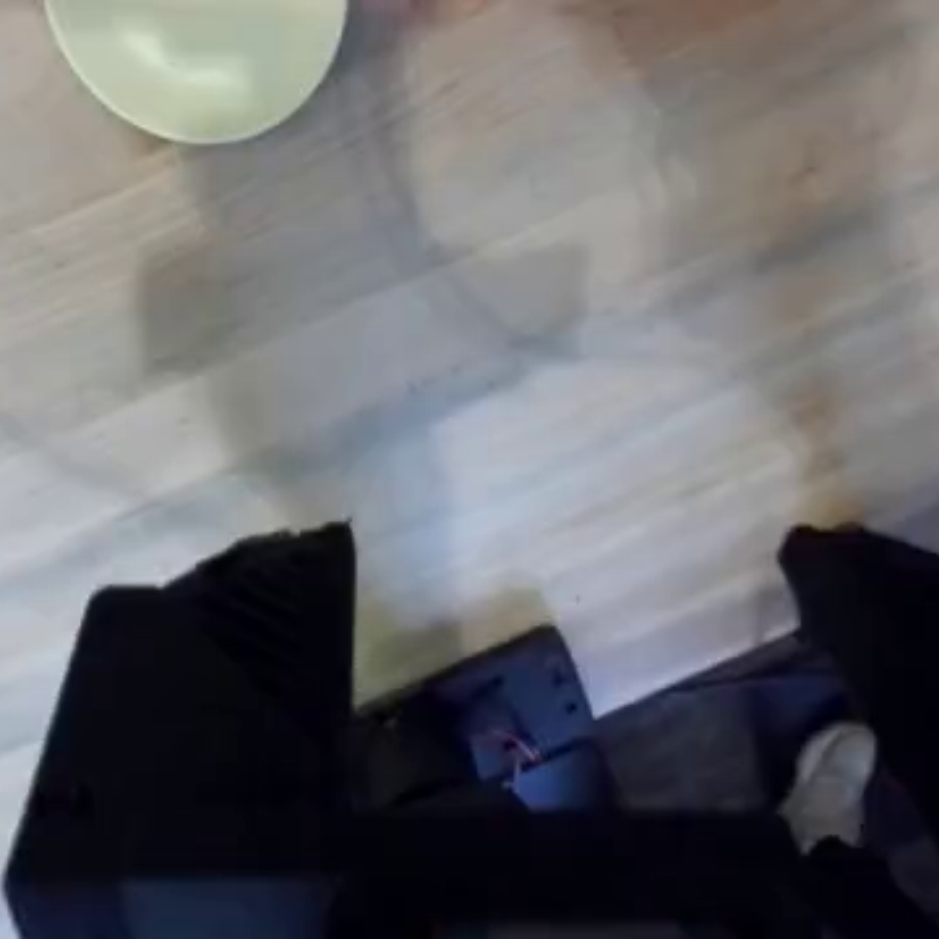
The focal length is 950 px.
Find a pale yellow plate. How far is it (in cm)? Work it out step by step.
Position in the image: (202, 69)
Endpoints: (76, 71), (324, 71)
Span in pixels = 324 - 76 = 248 px
Real span ≈ 9.6 cm
Distance = focal length * real span / span in pixels = 950 * 9.6 / 248 = 36.8 cm
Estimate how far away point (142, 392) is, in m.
0.424
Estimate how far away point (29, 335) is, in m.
0.407
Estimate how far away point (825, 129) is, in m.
0.427
